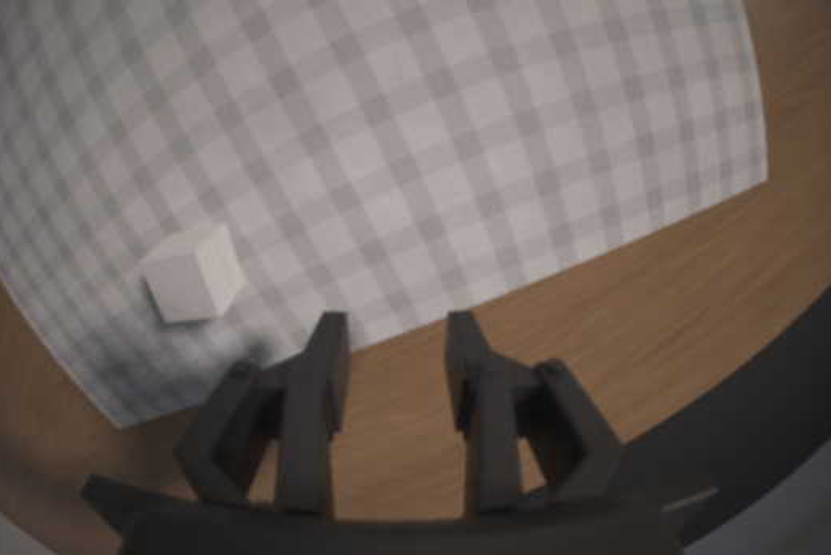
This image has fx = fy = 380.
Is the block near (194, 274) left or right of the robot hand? left
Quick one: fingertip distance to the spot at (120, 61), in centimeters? 14.8 centimeters
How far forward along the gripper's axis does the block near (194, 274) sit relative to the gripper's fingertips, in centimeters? 1.3 centimeters
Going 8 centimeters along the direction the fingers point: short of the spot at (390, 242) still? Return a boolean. false
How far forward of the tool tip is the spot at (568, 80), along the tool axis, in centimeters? 3.9 centimeters
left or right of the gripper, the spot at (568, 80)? right
